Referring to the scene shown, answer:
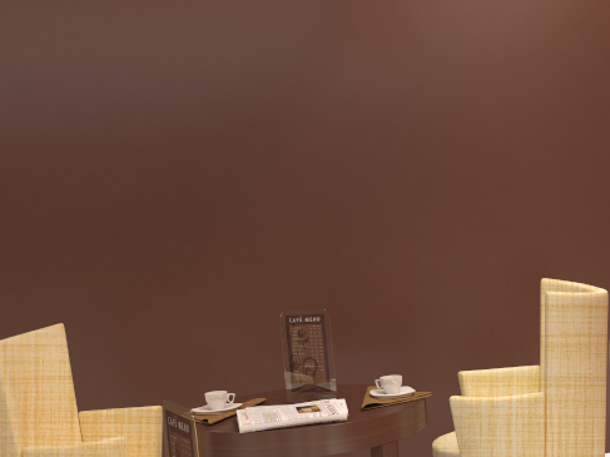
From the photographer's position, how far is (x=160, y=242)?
17.6 feet

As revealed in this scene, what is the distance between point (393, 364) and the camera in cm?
531

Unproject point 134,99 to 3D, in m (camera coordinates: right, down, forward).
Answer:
(-0.81, -0.61, 5.36)

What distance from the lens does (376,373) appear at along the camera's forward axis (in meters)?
5.31

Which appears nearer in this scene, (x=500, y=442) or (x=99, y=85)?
(x=500, y=442)

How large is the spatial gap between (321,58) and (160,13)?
0.79m

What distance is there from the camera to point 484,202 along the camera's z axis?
525 cm

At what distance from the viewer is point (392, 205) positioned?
209 inches

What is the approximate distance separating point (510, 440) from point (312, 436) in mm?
712

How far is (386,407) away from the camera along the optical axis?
12.1ft

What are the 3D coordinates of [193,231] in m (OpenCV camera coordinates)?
(-0.53, 0.01, 5.36)

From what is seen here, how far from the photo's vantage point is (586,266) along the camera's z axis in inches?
204

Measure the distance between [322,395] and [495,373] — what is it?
82cm

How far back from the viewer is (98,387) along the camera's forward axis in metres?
5.37

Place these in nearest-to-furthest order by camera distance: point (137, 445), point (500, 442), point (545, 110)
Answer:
point (500, 442)
point (137, 445)
point (545, 110)

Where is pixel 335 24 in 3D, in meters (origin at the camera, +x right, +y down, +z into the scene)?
(0.15, -0.97, 5.31)

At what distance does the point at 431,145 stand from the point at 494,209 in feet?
1.40

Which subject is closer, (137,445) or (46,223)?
(137,445)

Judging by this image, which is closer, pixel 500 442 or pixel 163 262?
pixel 500 442

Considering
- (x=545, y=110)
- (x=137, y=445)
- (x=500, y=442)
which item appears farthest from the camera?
(x=545, y=110)

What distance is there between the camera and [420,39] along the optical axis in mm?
5271

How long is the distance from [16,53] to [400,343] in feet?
7.45

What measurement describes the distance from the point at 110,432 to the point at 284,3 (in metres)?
2.24
